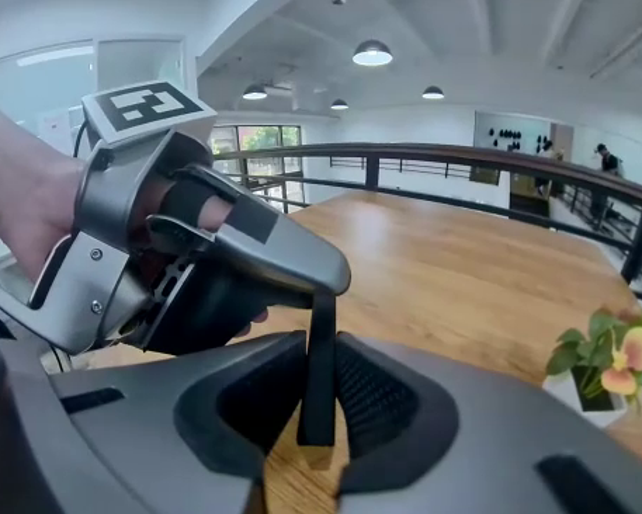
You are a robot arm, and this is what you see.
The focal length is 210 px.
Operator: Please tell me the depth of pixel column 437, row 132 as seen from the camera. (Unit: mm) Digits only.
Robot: 4528
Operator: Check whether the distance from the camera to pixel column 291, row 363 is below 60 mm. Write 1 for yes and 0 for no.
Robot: 0
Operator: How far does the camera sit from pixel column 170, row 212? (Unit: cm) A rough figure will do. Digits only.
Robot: 10
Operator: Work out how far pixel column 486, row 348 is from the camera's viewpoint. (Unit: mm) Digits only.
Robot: 226
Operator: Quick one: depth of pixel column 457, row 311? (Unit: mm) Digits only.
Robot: 289
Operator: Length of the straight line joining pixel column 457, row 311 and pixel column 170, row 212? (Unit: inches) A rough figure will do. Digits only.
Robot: 14
